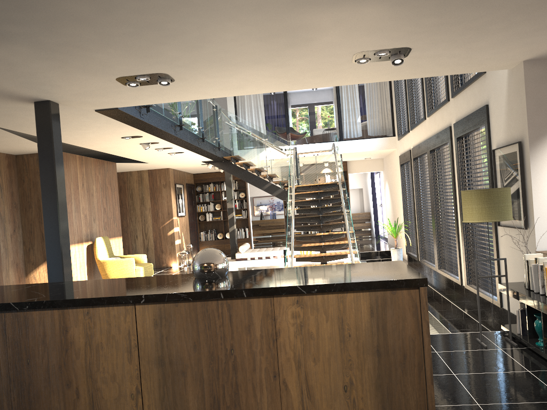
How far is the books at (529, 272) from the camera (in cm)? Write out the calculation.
Edge pixels: (531, 252), (533, 290)
Real size ≈ 35.1 cm
Size in the image = sqrt((533 - 531)^2 + (290 - 252)^2) = 38 px
Focal length ≈ 470 px
Depth = focal length * real size / size in the image = 470 * 35.1 / 38 = 434.1 cm
